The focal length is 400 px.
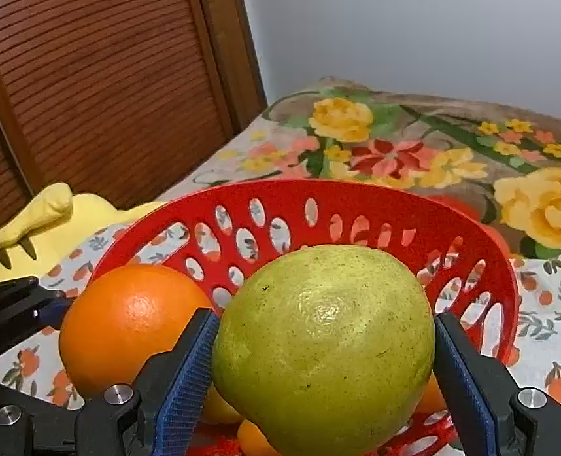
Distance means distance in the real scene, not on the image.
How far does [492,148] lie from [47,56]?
3.784ft

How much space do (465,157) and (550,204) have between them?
0.921ft

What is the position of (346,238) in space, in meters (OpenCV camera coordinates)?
(0.049, 0.008, 0.297)

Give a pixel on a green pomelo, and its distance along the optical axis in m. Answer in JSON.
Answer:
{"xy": [325, 354], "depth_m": 0.085}

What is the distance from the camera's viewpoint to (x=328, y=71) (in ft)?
7.124

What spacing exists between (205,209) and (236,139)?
973mm

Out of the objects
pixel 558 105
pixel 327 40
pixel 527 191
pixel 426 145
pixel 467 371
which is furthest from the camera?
pixel 327 40

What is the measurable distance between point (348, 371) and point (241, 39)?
234.5 centimetres

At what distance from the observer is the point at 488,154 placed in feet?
3.088

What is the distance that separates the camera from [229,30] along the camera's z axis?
79.85 inches

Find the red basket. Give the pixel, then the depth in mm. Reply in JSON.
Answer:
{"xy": [269, 203], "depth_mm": 310}

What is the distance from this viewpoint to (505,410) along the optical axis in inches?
2.65

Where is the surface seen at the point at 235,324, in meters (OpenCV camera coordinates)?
(-0.012, 0.025, 0.102)

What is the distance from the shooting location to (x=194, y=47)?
1.171m

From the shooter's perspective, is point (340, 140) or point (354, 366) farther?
point (340, 140)

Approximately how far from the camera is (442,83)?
1.863 meters

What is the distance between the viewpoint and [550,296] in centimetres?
46.3

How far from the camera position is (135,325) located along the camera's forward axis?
0.160m

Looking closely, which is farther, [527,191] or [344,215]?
[527,191]
